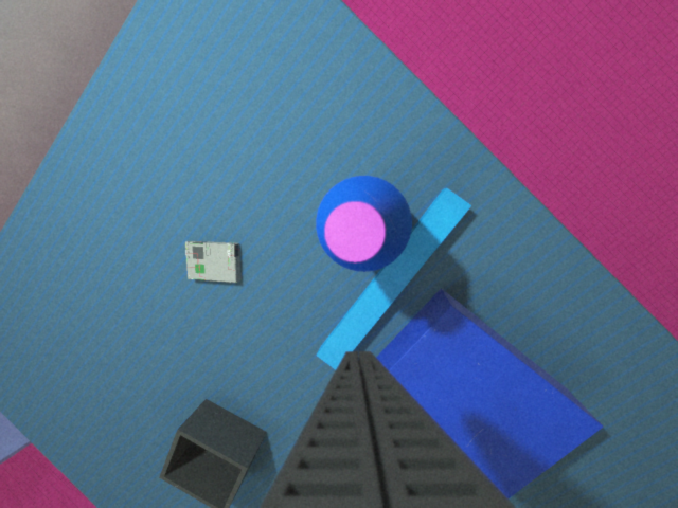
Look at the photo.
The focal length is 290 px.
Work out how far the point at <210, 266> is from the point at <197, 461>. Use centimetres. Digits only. 26.2
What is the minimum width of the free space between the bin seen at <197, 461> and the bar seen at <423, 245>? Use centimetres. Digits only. 14.3
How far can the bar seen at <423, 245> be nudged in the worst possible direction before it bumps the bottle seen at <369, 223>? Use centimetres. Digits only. 0.9
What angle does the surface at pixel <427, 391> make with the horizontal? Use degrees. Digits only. 0
